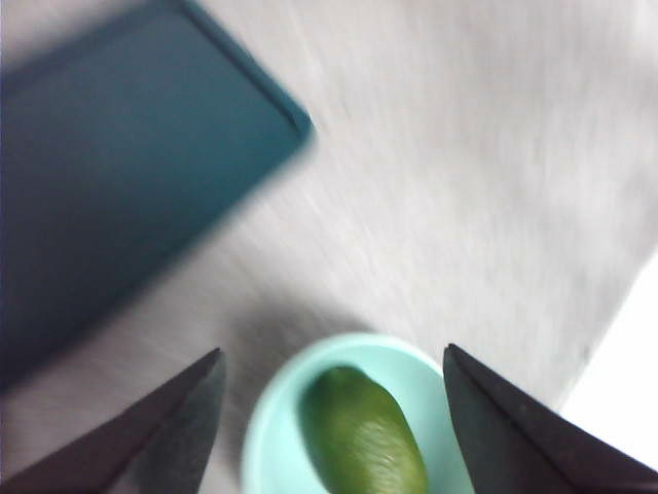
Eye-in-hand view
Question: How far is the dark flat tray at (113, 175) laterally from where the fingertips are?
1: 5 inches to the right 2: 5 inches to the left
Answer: 2

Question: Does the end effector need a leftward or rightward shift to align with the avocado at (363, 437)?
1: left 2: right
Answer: 2

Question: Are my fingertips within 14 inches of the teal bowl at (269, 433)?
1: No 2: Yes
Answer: 2

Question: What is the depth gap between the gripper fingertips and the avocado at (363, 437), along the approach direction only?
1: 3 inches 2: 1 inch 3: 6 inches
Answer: 1

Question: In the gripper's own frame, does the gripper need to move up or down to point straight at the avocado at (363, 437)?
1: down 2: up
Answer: 1

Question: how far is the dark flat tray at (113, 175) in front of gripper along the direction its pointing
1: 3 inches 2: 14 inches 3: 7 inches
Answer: 3

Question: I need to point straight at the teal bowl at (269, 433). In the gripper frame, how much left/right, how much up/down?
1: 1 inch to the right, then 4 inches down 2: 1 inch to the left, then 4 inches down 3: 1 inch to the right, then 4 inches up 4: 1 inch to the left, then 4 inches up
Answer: 2

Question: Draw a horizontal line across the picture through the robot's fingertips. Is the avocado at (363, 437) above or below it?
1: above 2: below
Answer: 2

